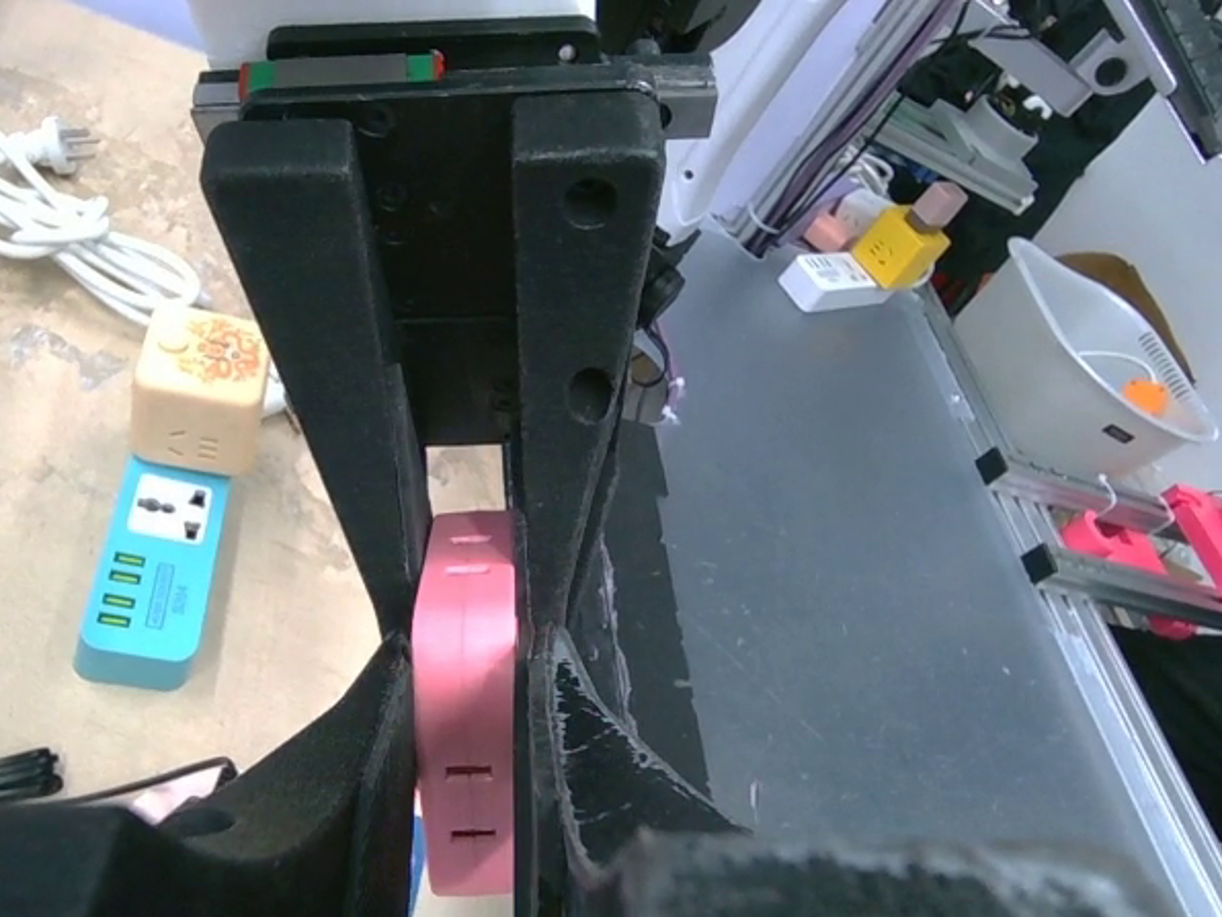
If a printed copy of the photo were rotated by 180 degrees once, where would the adapter at column 140, row 634 be, left or right?
right
Turned a quarter turn counterclockwise, would the adapter at column 140, row 634 sit above the pink block at column 466, row 595 in the picture?
no
If the camera faces along -z, as in OpenGL, which would have the smaller z coordinate, the adapter at column 140, row 634 or the pink block at column 466, row 595?
the adapter
If the pink block at column 466, row 595 and the adapter at column 140, row 634 swapped places, would the pink block at column 466, row 595 end up closer to the camera than it is now?
no
